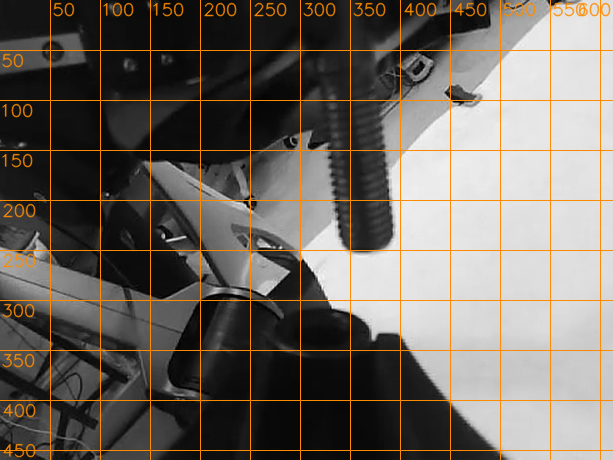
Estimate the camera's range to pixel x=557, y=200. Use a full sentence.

The z-distance from the camera to pixel x=557, y=200 is 0.525 meters.

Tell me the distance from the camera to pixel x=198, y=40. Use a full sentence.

Pixel x=198, y=40 lies at roughly 0.120 meters from the camera.

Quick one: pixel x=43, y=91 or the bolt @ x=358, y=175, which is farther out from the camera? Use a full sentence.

Seen from the camera, of the bolt @ x=358, y=175 and pixel x=43, y=91 the further one is pixel x=43, y=91.

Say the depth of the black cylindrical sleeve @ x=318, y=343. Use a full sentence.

The picture puts the black cylindrical sleeve @ x=318, y=343 at a depth of 0.104 meters.

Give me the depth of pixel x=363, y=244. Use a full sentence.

The z-distance from the camera to pixel x=363, y=244 is 0.098 meters.

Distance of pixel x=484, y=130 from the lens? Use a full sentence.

The camera's distance to pixel x=484, y=130 comes out to 0.660 meters.

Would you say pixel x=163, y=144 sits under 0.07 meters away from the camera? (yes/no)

no

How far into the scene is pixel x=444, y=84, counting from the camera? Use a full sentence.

From the lens, pixel x=444, y=84 is about 2.336 meters away.

